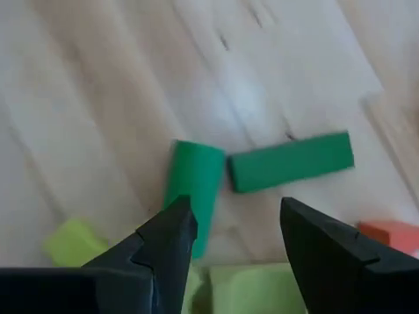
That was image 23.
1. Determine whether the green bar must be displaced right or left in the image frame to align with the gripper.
left
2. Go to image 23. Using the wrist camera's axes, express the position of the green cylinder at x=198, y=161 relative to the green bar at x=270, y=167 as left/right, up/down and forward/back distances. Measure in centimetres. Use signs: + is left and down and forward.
+4.2, -0.3, -1.4
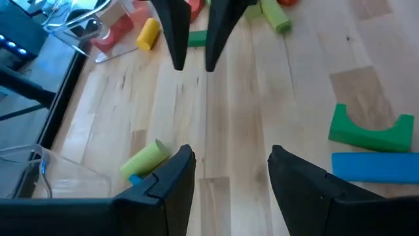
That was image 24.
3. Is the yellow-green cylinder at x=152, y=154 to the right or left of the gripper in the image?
left
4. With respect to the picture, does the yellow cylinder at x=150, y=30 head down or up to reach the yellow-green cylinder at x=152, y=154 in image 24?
down
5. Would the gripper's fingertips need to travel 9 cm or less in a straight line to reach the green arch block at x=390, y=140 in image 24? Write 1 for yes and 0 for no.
0
